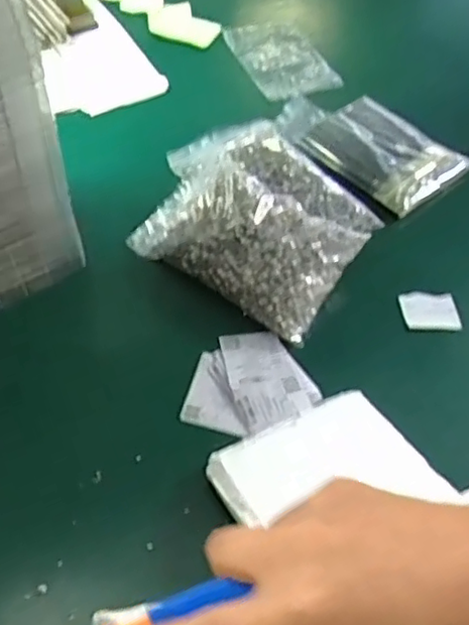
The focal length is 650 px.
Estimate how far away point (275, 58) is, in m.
0.977
